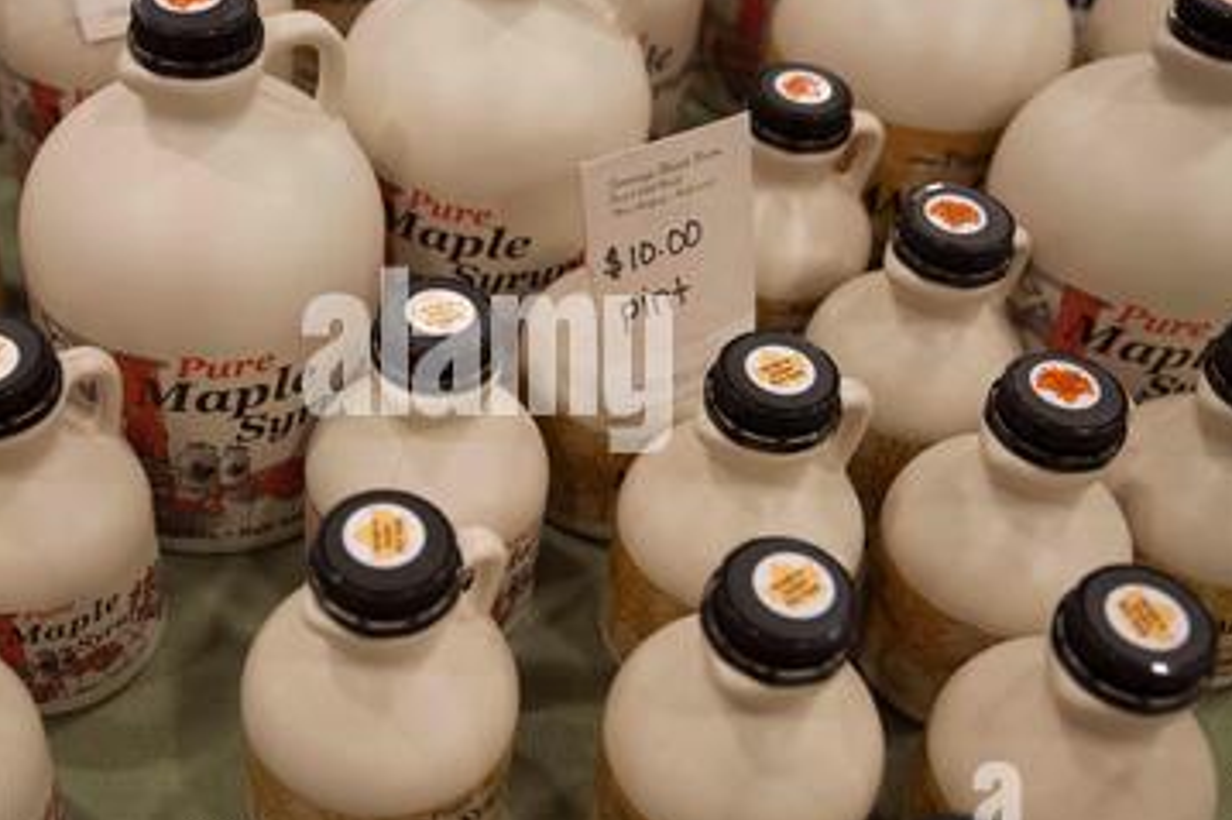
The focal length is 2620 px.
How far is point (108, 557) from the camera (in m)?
0.761
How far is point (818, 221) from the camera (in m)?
0.870
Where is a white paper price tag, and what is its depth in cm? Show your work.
Pixel: (677, 235)
Opposite edges: (670, 138), (688, 375)
Span in pixels = √((688 - 670)² + (375 - 138)²) = 238 px
Real span ≈ 7.3 cm
Distance = focal length × real span / span in pixels = 2620 × 7.3 / 238 = 80.4 cm
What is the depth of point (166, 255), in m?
0.772
